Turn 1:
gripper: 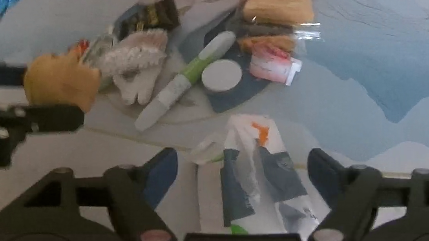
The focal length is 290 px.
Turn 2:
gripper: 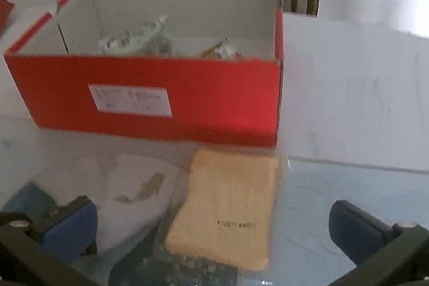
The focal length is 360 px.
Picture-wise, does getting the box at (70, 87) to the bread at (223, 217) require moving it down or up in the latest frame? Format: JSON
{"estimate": "down"}

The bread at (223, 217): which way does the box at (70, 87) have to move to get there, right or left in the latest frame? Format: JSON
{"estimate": "right"}

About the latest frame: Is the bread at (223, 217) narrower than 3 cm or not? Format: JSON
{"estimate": false}

